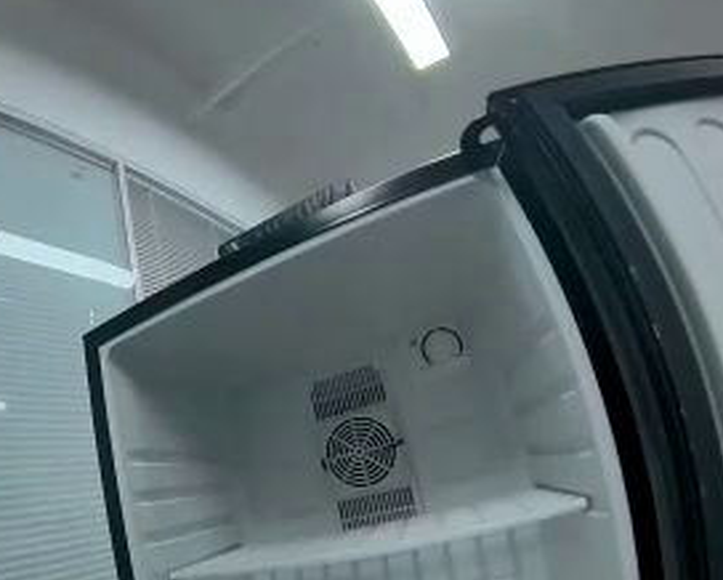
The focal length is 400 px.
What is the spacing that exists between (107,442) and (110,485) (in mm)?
42

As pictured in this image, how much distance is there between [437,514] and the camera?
39.6cm

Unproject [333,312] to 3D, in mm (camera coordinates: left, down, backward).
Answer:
(28, 22, -425)

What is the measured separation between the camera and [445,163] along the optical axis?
0.332 m

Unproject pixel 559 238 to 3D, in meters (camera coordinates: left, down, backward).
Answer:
(-0.128, -0.037, -0.279)

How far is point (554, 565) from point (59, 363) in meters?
1.113

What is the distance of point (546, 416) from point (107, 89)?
2.226 meters

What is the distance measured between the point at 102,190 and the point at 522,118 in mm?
1540

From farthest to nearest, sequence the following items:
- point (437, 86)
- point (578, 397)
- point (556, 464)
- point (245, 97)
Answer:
point (437, 86), point (245, 97), point (556, 464), point (578, 397)

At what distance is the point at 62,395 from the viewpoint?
808 mm

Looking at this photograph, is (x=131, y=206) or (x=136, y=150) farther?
(x=136, y=150)

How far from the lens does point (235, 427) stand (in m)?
0.496

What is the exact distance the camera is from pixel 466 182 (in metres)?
0.324

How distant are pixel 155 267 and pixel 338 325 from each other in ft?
4.003

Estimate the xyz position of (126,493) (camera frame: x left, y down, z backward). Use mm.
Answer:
(203, 174, -281)

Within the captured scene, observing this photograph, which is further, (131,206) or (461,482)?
(131,206)

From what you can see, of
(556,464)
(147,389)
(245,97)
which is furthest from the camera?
(245,97)

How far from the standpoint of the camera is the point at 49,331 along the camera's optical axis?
2.853 feet

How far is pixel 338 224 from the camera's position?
33.0 cm

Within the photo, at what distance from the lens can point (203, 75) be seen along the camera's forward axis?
2.586 metres

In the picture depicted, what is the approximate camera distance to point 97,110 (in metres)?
1.568

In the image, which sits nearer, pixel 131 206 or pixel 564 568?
pixel 564 568

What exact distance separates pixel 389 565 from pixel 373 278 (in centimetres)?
32.1
